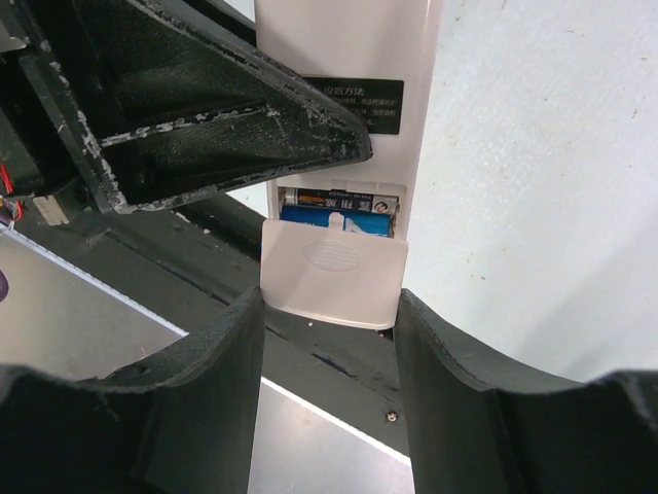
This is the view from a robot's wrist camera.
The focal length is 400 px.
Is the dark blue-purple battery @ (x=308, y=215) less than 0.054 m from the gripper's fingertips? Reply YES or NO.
YES
